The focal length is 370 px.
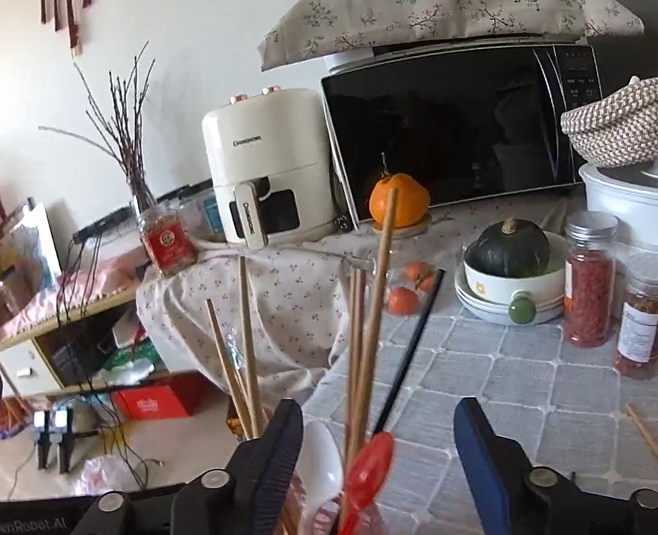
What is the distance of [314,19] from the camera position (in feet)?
1.47

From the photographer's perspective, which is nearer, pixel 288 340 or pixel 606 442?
pixel 606 442

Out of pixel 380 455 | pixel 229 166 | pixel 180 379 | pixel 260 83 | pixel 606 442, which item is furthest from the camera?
pixel 180 379

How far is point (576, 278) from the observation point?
0.32 m

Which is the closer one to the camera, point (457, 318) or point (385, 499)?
point (385, 499)

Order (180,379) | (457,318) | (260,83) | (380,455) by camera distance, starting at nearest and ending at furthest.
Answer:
1. (380,455)
2. (457,318)
3. (260,83)
4. (180,379)

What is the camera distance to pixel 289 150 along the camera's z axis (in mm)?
629

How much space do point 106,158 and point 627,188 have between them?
3.875 ft

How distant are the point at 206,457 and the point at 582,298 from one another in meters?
0.86

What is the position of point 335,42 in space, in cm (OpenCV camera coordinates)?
(-0.2, -31.3, 45.0)

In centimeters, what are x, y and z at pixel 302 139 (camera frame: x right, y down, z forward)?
(-5.1, -22.8, 63.6)

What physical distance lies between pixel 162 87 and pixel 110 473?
39.39 inches

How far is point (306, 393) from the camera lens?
2.278 ft

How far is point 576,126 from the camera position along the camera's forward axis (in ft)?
1.11

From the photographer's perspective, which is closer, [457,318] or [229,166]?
[457,318]

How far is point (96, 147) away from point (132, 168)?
8.69 inches

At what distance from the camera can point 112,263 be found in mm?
872

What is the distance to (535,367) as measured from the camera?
342mm

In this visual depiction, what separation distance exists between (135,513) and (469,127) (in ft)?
1.93

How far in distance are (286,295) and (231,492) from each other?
58.0cm

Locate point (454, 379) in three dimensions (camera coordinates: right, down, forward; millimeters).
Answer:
(134, 119, 370)

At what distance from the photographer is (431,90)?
49.9cm

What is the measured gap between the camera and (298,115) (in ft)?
2.05
